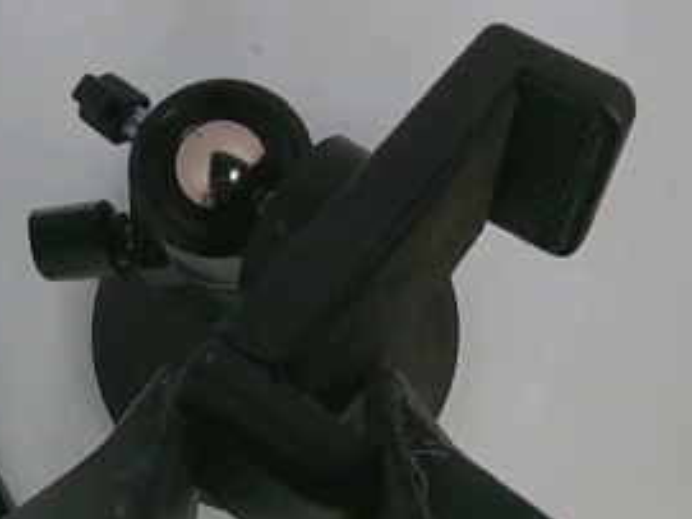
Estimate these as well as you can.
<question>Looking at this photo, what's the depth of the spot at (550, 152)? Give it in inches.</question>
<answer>5.6 inches</answer>
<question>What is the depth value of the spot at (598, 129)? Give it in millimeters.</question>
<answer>135 millimeters</answer>
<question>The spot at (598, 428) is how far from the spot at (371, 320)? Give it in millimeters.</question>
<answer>210 millimeters</answer>
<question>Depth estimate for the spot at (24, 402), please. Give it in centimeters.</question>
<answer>30.8 centimeters</answer>
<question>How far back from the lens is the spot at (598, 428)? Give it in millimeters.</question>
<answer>317 millimeters</answer>
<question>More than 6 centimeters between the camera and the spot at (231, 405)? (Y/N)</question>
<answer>Y</answer>
